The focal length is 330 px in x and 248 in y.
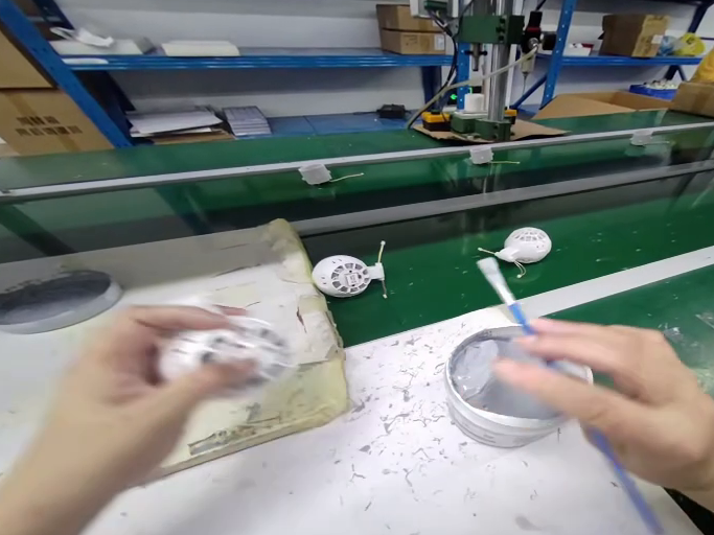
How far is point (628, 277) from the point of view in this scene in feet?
1.152

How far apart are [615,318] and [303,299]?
34.5cm

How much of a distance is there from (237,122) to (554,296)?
7.674 ft

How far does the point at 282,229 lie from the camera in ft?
1.782

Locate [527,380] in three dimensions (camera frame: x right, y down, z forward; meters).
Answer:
(0.062, 0.057, 0.107)

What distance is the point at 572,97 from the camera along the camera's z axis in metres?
1.666

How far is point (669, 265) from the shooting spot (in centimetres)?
35.5

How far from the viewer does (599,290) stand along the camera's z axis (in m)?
0.341

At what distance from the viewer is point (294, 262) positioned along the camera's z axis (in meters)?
0.443

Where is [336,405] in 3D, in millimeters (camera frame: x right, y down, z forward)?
(-17, 149, 271)

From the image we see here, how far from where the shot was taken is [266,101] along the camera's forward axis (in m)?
2.421

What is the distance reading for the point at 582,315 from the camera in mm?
316

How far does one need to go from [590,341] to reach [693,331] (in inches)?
12.50

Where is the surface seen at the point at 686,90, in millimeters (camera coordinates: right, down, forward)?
(1207, -910, 1032)

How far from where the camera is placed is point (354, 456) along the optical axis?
24.5cm

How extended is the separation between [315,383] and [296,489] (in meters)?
0.097
